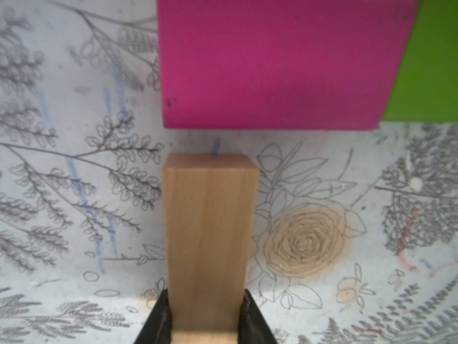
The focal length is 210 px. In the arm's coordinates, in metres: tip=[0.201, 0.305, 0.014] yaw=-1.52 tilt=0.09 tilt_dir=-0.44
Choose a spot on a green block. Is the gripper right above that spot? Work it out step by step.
Green block: pixel (447, 87)
Where the gripper would land: (206, 300)
Offset right in the image ≈ 0.065 m
Offset up in the image ≈ 0.085 m
Image right, in the arm's axes = (cos(yaw), sin(yaw)) = (cos(-1.52), sin(-1.52)) = (0.051, -0.999)
Image up, in the arm's axes = (-sin(yaw), cos(yaw)) = (0.999, 0.051)
Move = offset right × image right + offset up × image up = 0.065 × (0.051, -0.999) + 0.085 × (0.999, 0.051) = (0.088, -0.061) m
Target = tip + move = (0.201, 0.305) + (0.088, -0.061) = (0.289, 0.244) m
Distance to move = √(0.088² + (-0.061)²) = 0.107 m
Lined up (within 0.02 m)? 0.107 ≥ 0.02, so no
